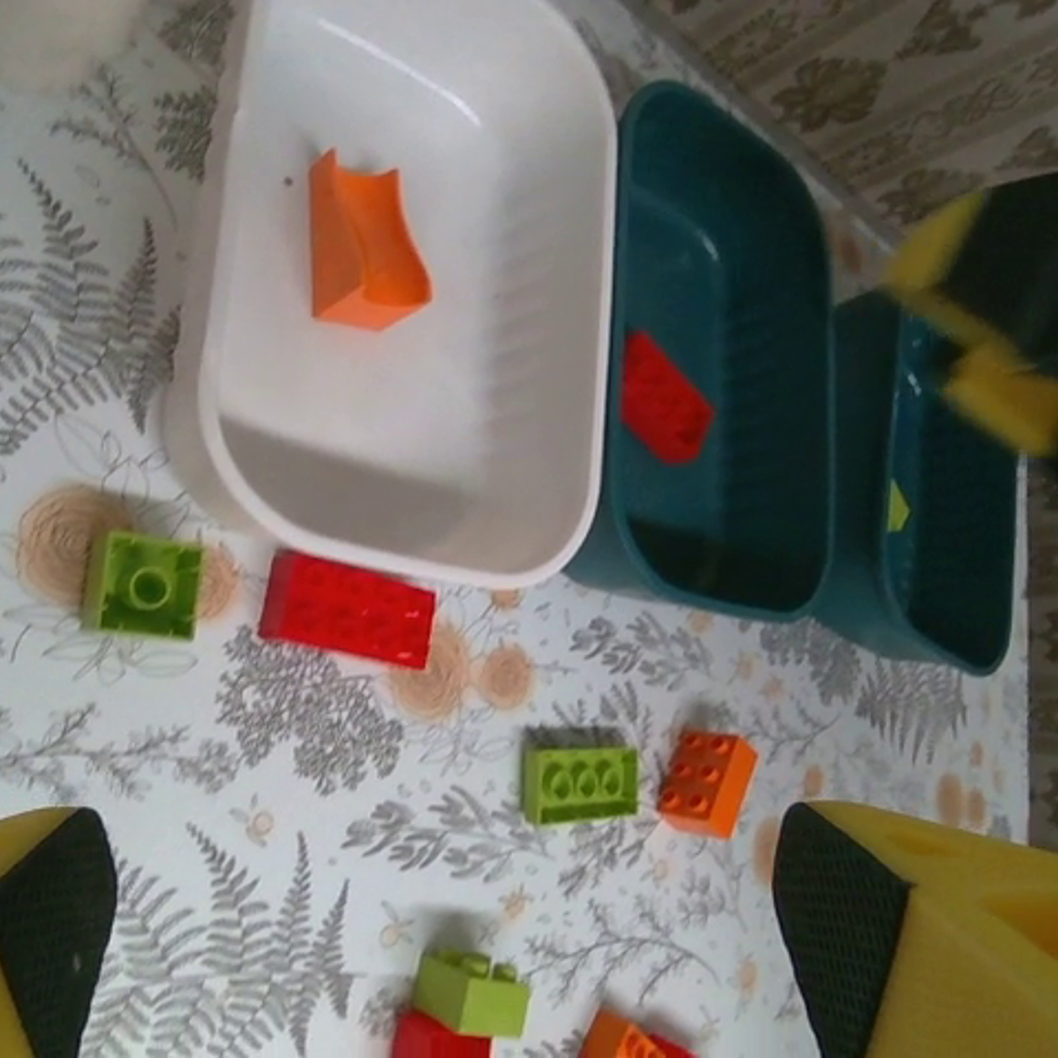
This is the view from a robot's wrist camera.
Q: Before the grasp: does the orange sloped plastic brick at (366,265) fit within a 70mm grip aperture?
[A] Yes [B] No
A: A
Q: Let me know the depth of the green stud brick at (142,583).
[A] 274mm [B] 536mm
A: A
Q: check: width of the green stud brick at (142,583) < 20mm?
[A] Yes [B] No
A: B
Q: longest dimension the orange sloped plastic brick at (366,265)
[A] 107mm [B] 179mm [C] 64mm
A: C
